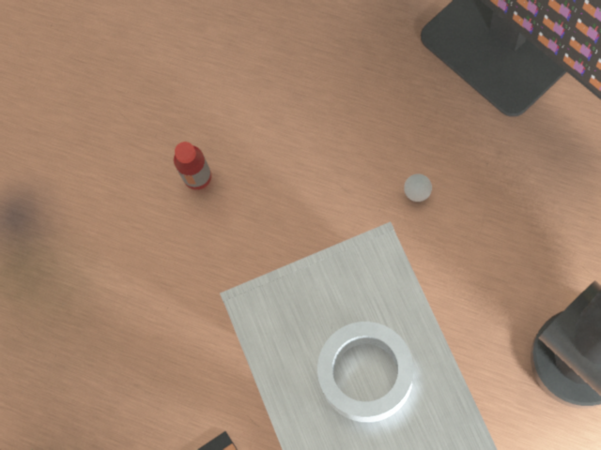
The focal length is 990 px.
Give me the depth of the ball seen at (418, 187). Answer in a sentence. Measured from the camera, the ball seen at (418, 187) is 1.50 m away.
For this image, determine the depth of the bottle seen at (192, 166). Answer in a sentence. The depth of the bottle seen at (192, 166) is 1.49 m.
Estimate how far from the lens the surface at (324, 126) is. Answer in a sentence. Measured from the camera, the surface at (324, 126) is 1.59 m away.
